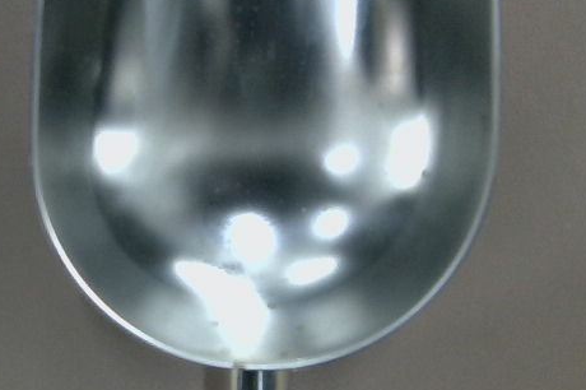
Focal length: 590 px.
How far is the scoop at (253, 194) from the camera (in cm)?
15.2
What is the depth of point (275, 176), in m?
0.154
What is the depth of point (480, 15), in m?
0.154
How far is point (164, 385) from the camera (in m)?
0.189
